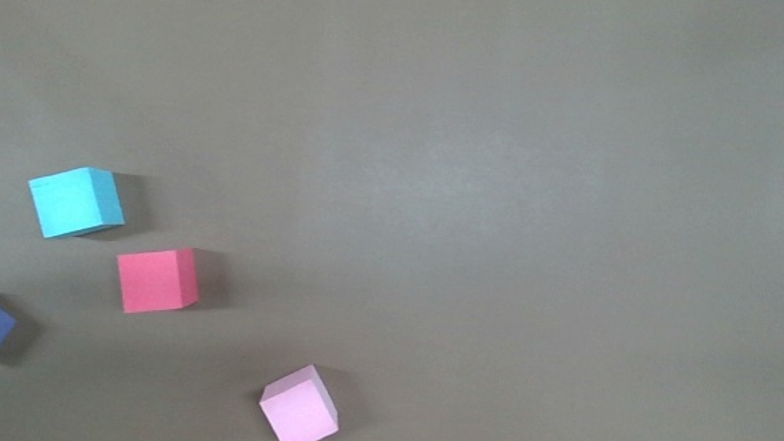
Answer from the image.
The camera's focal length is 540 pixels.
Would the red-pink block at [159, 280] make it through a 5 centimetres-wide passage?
no
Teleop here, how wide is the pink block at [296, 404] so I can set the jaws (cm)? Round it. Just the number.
7
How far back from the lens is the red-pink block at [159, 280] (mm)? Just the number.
534
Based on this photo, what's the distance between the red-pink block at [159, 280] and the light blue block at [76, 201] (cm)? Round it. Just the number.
11
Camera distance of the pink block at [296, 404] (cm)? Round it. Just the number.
55
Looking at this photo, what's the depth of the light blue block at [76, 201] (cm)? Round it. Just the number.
53
